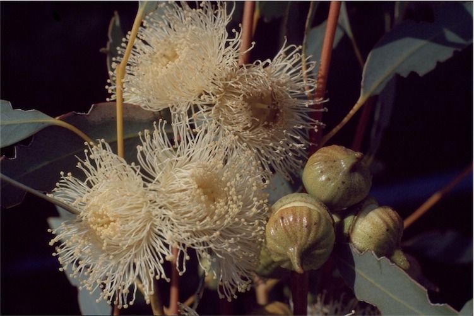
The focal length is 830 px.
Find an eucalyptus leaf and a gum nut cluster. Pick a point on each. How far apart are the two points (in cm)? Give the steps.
Eucalyptus leaf: at (384, 284), depth ≈ 19.8 cm
Gum nut cluster: at (354, 202), depth ≈ 20.1 cm
Difference across the image ≈ 2.1 cm
Depth difference = 20.1 - 19.8 = 0.3 cm
Total distance = √(difference across the image² + depth difference²) = √(2.1² + 0.3²) = 2.1 cm
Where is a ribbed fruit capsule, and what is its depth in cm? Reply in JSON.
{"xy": [300, 233], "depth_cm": 19.1}
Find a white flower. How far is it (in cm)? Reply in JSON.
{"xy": [210, 201], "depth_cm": 20.3}
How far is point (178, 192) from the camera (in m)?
0.200
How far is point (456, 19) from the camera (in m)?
0.241
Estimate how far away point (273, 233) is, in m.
0.196
